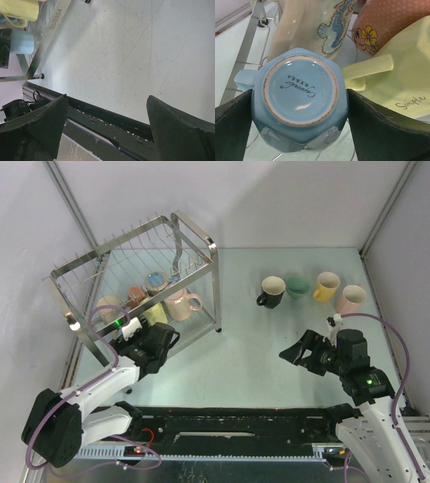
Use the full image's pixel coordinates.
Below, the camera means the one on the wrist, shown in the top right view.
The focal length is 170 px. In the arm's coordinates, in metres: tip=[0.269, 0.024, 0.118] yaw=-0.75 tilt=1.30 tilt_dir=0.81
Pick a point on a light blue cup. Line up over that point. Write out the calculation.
Light blue cup: pixel (301, 87)
Going straight down, the gripper lands at: (299, 88)
Gap right in the image ~ 0.000 m
Gap up in the image ~ -0.013 m
Image right, in the arm's axes = (cos(yaw), sin(yaw)) = (cos(-0.75), sin(-0.75)) = (0.732, -0.682)
Image up, in the arm's axes = (-sin(yaw), cos(yaw)) = (0.682, 0.732)
Move = gap right * image right + gap up * image up = 0.000 * (0.732, -0.682) + (-0.013) * (0.682, 0.732) = (-0.009, -0.010) m
Target = tip + move = (0.269, 0.024) + (-0.009, -0.010) = (0.260, 0.014) m
Distance to move = sqrt((-0.009)**2 + (-0.010)**2) = 0.013 m
Already lined up (within 0.02 m)? 0.013 < 0.02, so yes
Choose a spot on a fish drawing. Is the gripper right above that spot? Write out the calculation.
Fish drawing: pixel (337, 26)
Going straight down, the gripper lands at: (299, 88)
Gap right in the image ~ 0.039 m
Gap up in the image ~ 0.061 m
Image right, in the arm's axes = (cos(yaw), sin(yaw)) = (cos(-0.75), sin(-0.75)) = (0.732, -0.682)
Image up, in the arm's axes = (-sin(yaw), cos(yaw)) = (0.682, 0.732)
Move = gap right * image right + gap up * image up = 0.039 * (0.732, -0.682) + 0.061 * (0.682, 0.732) = (0.070, 0.018) m
Target = tip + move = (0.269, 0.024) + (0.070, 0.018) = (0.339, 0.042) m
Distance to move = sqrt(0.070**2 + 0.018**2) = 0.072 m
Lined up (within 0.02 m)? 0.072 >= 0.02, so no
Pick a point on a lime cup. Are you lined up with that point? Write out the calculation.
Lime cup: pixel (423, 60)
Going straight down, the gripper lands at: (299, 88)
Gap right in the image ~ 0.089 m
Gap up in the image ~ 0.010 m
Image right, in the arm's axes = (cos(yaw), sin(yaw)) = (cos(-0.75), sin(-0.75)) = (0.732, -0.682)
Image up, in the arm's axes = (-sin(yaw), cos(yaw)) = (0.682, 0.732)
Move = gap right * image right + gap up * image up = 0.089 * (0.732, -0.682) + 0.010 * (0.682, 0.732) = (0.072, -0.053) m
Target = tip + move = (0.269, 0.024) + (0.072, -0.053) = (0.341, -0.029) m
Distance to move = sqrt(0.072**2 + (-0.053)**2) = 0.089 m
Lined up (within 0.02 m)? 0.089 >= 0.02, so no
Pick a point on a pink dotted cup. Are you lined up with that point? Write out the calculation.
Pink dotted cup: pixel (400, 9)
Going straight down, the gripper lands at: (299, 88)
Gap right in the image ~ 0.100 m
Gap up in the image ~ 0.076 m
Image right, in the arm's axes = (cos(yaw), sin(yaw)) = (cos(-0.75), sin(-0.75)) = (0.732, -0.682)
Image up, in the arm's axes = (-sin(yaw), cos(yaw)) = (0.682, 0.732)
Move = gap right * image right + gap up * image up = 0.100 * (0.732, -0.682) + 0.076 * (0.682, 0.732) = (0.125, -0.013) m
Target = tip + move = (0.269, 0.024) + (0.125, -0.013) = (0.394, 0.011) m
Distance to move = sqrt(0.125**2 + (-0.013)**2) = 0.126 m
Lined up (within 0.02 m)? 0.126 >= 0.02, so no
